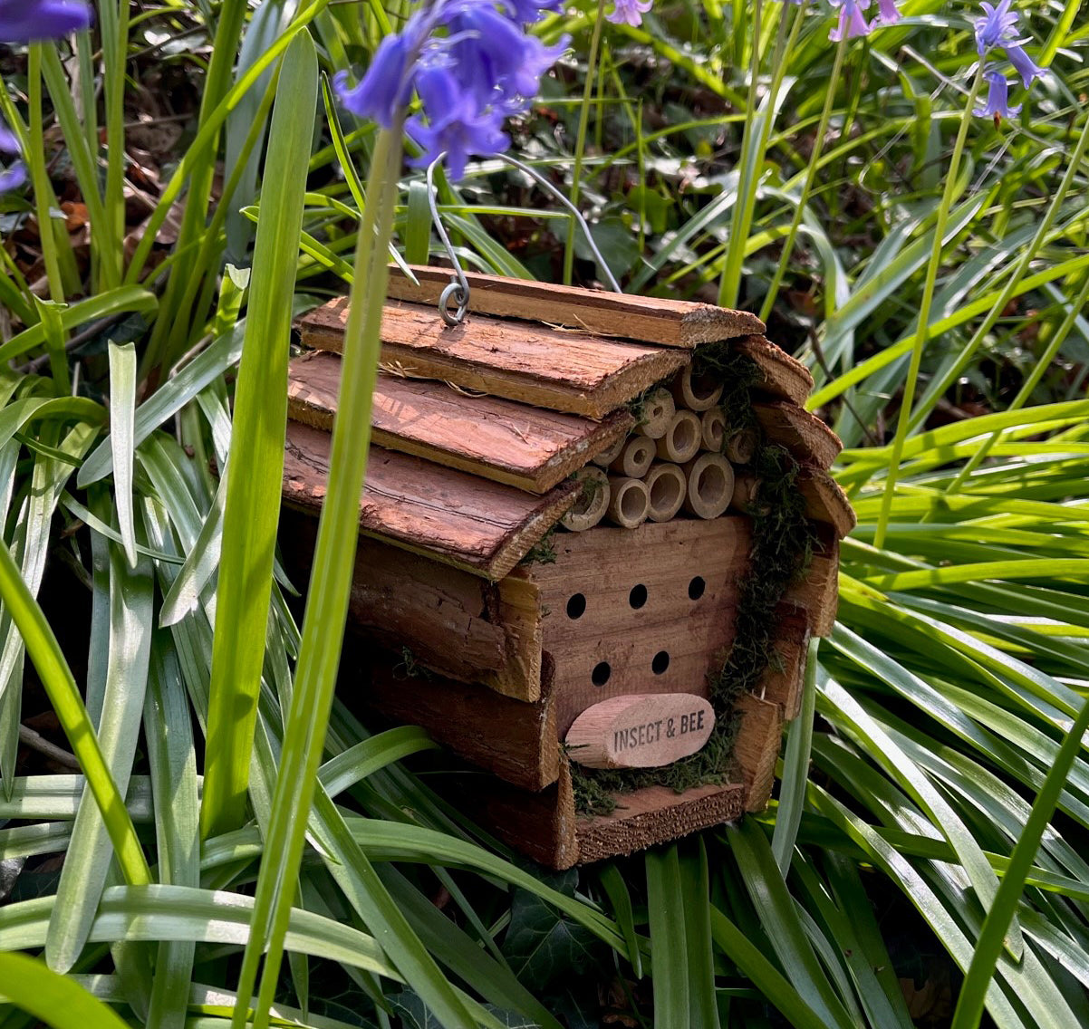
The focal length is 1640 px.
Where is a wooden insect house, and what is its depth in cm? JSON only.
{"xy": [580, 551], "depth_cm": 44.9}
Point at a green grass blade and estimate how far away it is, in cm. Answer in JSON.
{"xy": [255, 452], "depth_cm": 38.8}
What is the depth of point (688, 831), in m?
0.473
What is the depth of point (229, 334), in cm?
50.4
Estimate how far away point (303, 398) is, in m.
0.472
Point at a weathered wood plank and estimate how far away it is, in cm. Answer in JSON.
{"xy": [505, 356], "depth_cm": 44.1}
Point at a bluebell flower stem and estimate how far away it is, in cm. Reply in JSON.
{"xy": [926, 311], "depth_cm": 53.0}
